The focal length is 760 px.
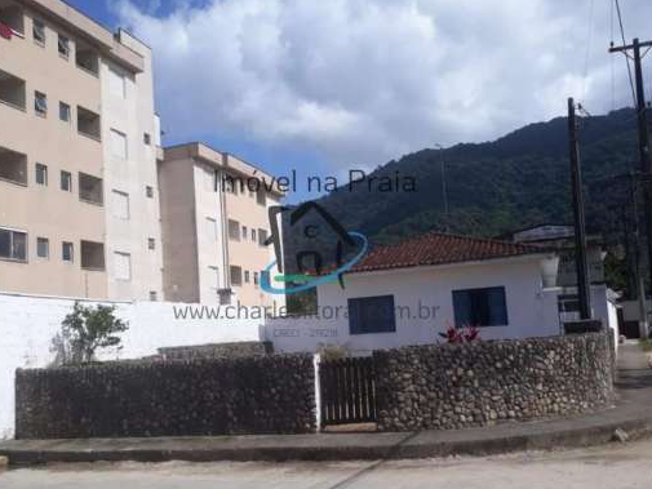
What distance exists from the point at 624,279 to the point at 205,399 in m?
57.2

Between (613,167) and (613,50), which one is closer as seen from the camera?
(613,50)

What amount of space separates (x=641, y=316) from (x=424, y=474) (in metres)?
41.0

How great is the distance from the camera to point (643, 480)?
8386 millimetres

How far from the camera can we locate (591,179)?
177ft

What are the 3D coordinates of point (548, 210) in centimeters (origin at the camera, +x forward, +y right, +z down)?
(5771, 1683, -253)

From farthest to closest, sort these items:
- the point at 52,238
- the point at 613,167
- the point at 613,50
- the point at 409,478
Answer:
the point at 613,167 → the point at 52,238 → the point at 613,50 → the point at 409,478

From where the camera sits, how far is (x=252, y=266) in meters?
52.0

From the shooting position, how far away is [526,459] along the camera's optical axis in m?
10.1

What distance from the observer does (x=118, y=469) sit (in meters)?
11.5

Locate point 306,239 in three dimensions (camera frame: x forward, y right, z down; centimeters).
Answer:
(3535, -91, -24)

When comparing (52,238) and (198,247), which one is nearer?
(52,238)

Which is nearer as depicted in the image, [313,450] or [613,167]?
[313,450]

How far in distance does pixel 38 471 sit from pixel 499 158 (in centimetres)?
6390

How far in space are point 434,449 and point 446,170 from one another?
2169 inches

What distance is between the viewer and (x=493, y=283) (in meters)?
23.5

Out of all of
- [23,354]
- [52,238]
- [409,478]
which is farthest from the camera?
[52,238]

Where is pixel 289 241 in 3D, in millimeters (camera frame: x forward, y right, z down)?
(40309, -1926, -133)

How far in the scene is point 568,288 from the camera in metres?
25.4

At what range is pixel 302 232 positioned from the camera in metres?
35.3

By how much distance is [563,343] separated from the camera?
1215 centimetres

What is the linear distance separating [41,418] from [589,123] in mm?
14500

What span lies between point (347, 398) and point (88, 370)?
467cm
